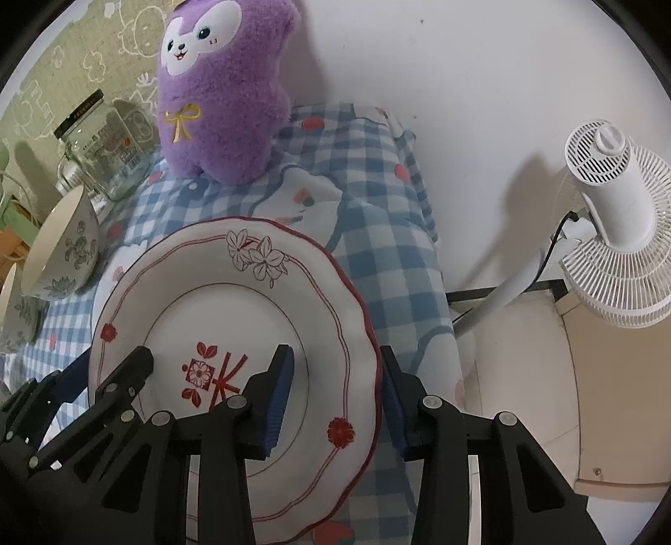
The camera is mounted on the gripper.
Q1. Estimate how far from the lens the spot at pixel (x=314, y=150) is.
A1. 203 mm.

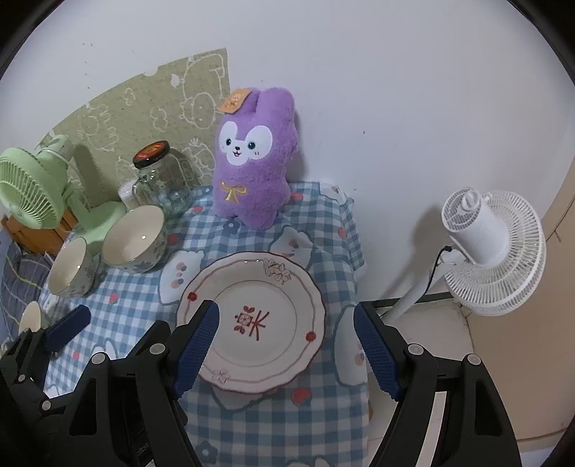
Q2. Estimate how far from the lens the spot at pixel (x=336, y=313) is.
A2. 261 mm.

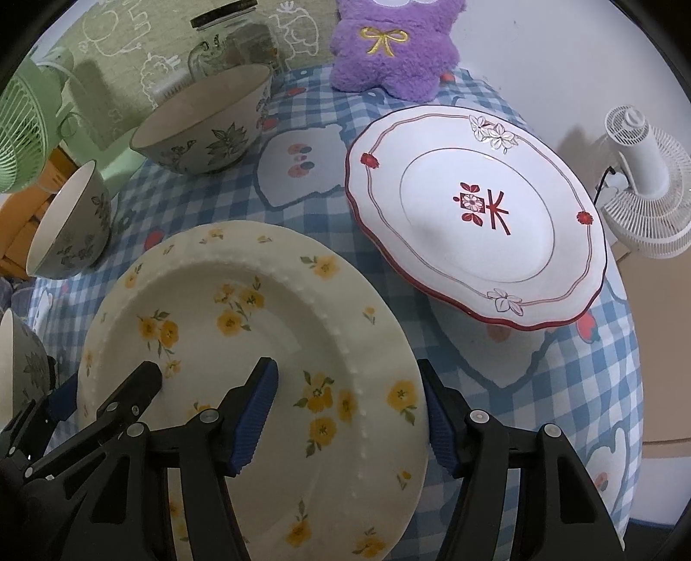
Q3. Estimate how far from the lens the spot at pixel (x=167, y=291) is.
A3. 128 mm.

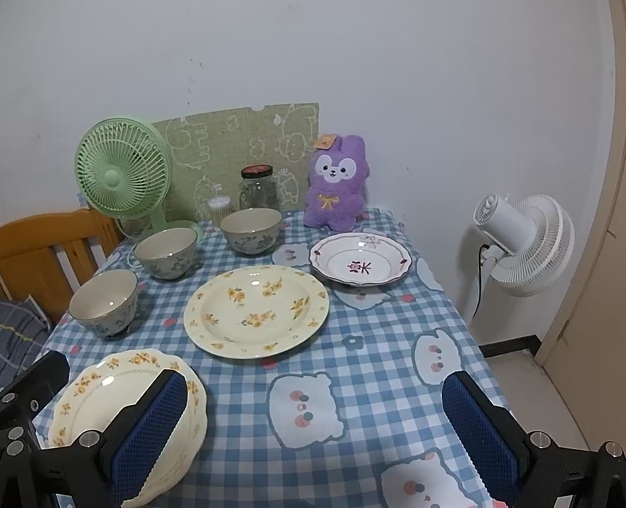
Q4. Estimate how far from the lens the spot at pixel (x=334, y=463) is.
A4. 248 mm.

